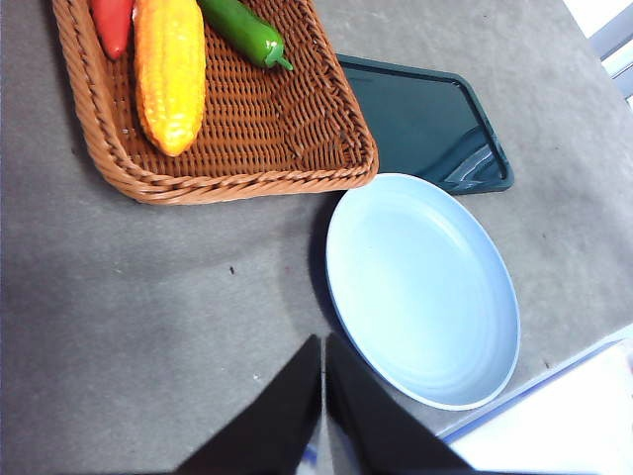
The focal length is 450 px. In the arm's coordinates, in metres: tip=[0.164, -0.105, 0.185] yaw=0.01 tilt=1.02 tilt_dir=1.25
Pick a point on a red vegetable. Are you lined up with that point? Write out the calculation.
Red vegetable: pixel (113, 22)
Going straight down, the gripper lands at: (181, 442)
Offset right in the image ~ -0.100 m
Offset up in the image ~ 0.248 m
Image right, in the arm's axes = (cos(yaw), sin(yaw)) = (cos(0.01), sin(0.01)) = (1.000, 0.010)
Image up, in the arm's axes = (-sin(yaw), cos(yaw)) = (-0.010, 1.000)
Move = offset right * image right + offset up * image up = -0.100 * (1.000, 0.010) + 0.248 * (-0.010, 1.000) = (-0.102, 0.247) m
New position = tip + move = (0.164, -0.105) + (-0.102, 0.247) = (0.062, 0.142) m
Length of the move = sqrt((-0.102)**2 + 0.247**2) = 0.267 m
Lined up (within 0.02 m)? 0.267 >= 0.02, so no
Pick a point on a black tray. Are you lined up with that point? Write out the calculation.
Black tray: pixel (426, 124)
Going straight down, the gripper lands at: (181, 442)
Offset right in the image ~ 0.212 m
Offset up in the image ~ 0.340 m
Image right, in the arm's axes = (cos(yaw), sin(yaw)) = (cos(0.01), sin(0.01)) = (1.000, 0.010)
Image up, in the arm's axes = (-sin(yaw), cos(yaw)) = (-0.010, 1.000)
Move = offset right * image right + offset up * image up = 0.212 * (1.000, 0.010) + 0.340 * (-0.010, 1.000) = (0.209, 0.342) m
New position = tip + move = (0.164, -0.105) + (0.209, 0.342) = (0.373, 0.237) m
Length of the move = sqrt(0.209**2 + 0.342**2) = 0.401 m
Lined up (within 0.02 m)? 0.401 >= 0.02, so no
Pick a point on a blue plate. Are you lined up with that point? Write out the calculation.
Blue plate: pixel (426, 287)
Going straight down, the gripper lands at: (181, 442)
Offset right in the image ~ 0.191 m
Offset up in the image ~ 0.138 m
Image right, in the arm's axes = (cos(yaw), sin(yaw)) = (cos(0.01), sin(0.01)) = (1.000, 0.010)
Image up, in the arm's axes = (-sin(yaw), cos(yaw)) = (-0.010, 1.000)
Move = offset right * image right + offset up * image up = 0.191 * (1.000, 0.010) + 0.138 * (-0.010, 1.000) = (0.190, 0.140) m
New position = tip + move = (0.164, -0.105) + (0.190, 0.140) = (0.354, 0.035) m
Length of the move = sqrt(0.190**2 + 0.140**2) = 0.236 m
Lined up (within 0.02 m)? 0.236 >= 0.02, so no
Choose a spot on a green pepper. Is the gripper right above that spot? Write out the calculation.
Green pepper: pixel (244, 31)
Going straight down, the gripper lands at: (181, 442)
Offset right in the image ~ -0.012 m (measured parallel to the ground, though from here the point appears right of the landing spot)
Offset up in the image ~ 0.294 m
Image right, in the arm's axes = (cos(yaw), sin(yaw)) = (cos(0.01), sin(0.01)) = (1.000, 0.010)
Image up, in the arm's axes = (-sin(yaw), cos(yaw)) = (-0.010, 1.000)
Move = offset right * image right + offset up * image up = -0.012 * (1.000, 0.010) + 0.294 * (-0.010, 1.000) = (-0.015, 0.294) m
New position = tip + move = (0.164, -0.105) + (-0.015, 0.294) = (0.149, 0.189) m
Length of the move = sqrt((-0.015)**2 + 0.294**2) = 0.294 m
Lined up (within 0.02 m)? 0.294 >= 0.02, so no
